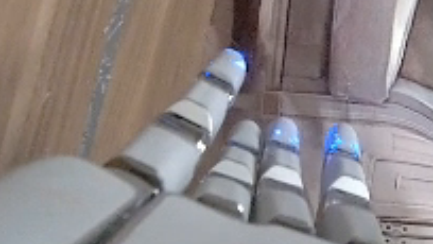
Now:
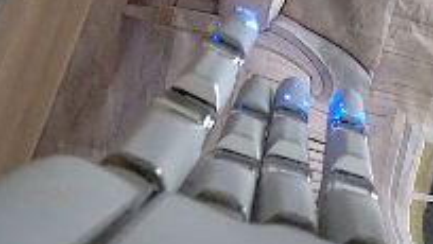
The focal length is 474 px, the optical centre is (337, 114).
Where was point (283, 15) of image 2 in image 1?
[401, 79]
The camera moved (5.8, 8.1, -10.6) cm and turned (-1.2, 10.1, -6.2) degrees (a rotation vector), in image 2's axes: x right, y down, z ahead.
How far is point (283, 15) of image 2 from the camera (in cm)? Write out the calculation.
Same point in image 1: (401, 79)
Lens distortion: small, but non-square pixels can throw off triangulation
Depth by eye ≈ 66.8 cm
